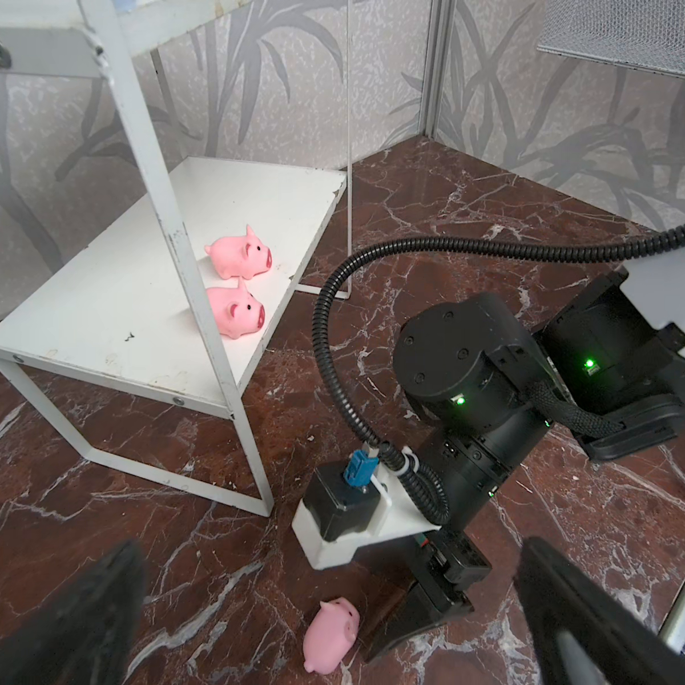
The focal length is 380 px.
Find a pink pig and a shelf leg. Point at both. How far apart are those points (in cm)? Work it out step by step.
Pink pig: at (334, 626), depth ≈ 27.4 cm
Shelf leg: at (136, 124), depth ≈ 12.2 cm
Difference across the image ≈ 26.3 cm
Depth difference = 27.4 - 12.2 = 15.2 cm
Distance = sqrt(difference across the image^2 + depth difference^2) = sqrt(26.3^2 + 15.2^2) = 30.4 cm
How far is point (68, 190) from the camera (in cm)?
54.0
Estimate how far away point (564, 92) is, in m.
0.68
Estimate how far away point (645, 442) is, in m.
0.22
